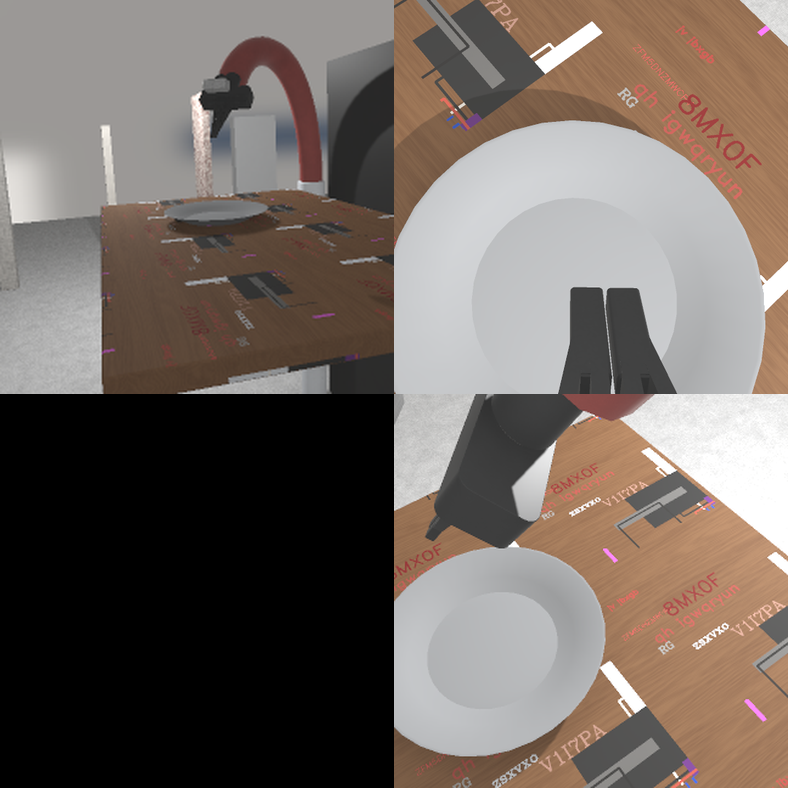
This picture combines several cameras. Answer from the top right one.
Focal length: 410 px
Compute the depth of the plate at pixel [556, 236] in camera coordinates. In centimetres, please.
That's 29.8 cm.
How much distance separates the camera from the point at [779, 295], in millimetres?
About 307 mm from the camera.
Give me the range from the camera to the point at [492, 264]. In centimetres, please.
Estimated at 29.0 cm.
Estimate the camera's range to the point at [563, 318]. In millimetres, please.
Around 286 mm.
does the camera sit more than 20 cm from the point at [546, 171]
Yes.
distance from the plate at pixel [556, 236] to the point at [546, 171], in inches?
Just about 1.9 in.
